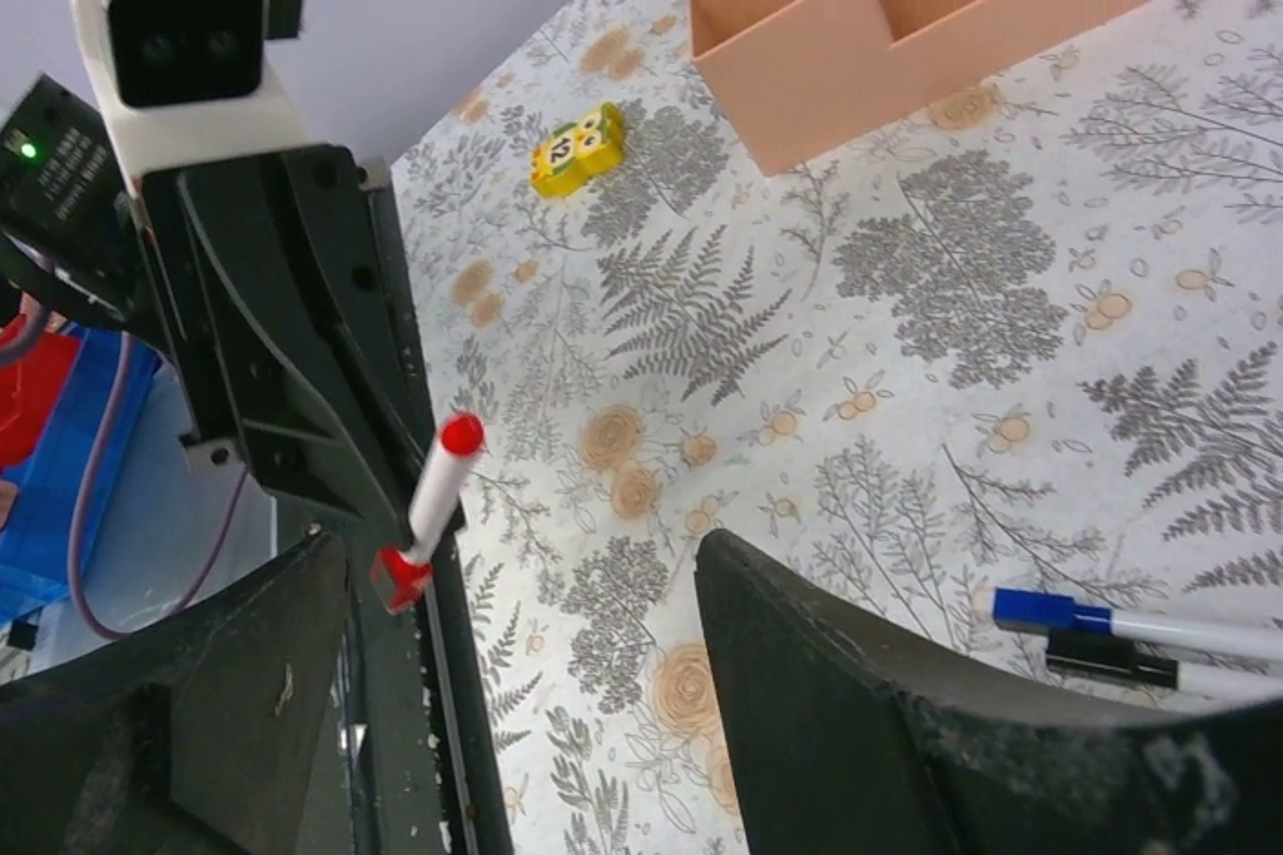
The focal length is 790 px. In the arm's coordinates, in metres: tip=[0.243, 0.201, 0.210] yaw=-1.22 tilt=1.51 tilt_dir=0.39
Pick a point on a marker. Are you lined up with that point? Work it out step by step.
Marker: pixel (461, 436)
Going straight down, the gripper lands at: (873, 758)
Offset right in the image ~ -0.010 m
Offset up in the image ~ 0.025 m
Image right, in the arm's axes = (cos(yaw), sin(yaw)) = (cos(-1.22), sin(-1.22)) = (0.344, -0.939)
Image up, in the arm's axes = (-sin(yaw), cos(yaw)) = (0.939, 0.344)
Move = offset right * image right + offset up * image up = -0.010 * (0.344, -0.939) + 0.025 * (0.939, 0.344) = (0.020, 0.018) m
Goal = tip + move = (0.243, 0.201) + (0.020, 0.018) = (0.263, 0.219) m
Length of the move = sqrt(0.020**2 + 0.018**2) = 0.027 m
Lined up (within 0.02 m)? 0.027 >= 0.02, so no
